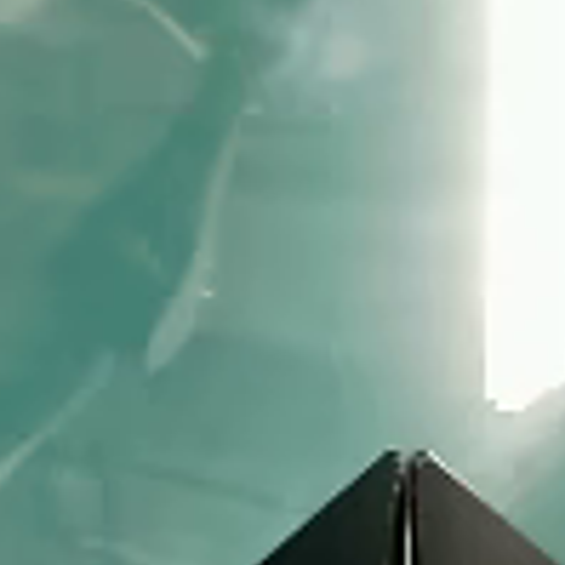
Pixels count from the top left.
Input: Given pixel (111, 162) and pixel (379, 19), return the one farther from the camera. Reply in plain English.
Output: I'd go with pixel (111, 162).
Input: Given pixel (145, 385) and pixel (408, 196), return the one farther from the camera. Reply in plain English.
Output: I'd go with pixel (145, 385).
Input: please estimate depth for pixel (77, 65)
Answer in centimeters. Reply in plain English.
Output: Roughly 39.6 cm from the viewpoint.
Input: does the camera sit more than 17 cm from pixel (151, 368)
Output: yes
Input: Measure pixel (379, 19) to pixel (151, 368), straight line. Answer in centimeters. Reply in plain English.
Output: I'd say 13.6 cm.
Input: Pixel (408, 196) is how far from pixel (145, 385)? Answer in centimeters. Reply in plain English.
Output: Looks like 11.4 cm.
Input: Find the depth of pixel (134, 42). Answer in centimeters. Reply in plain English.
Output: That's 38.4 cm.
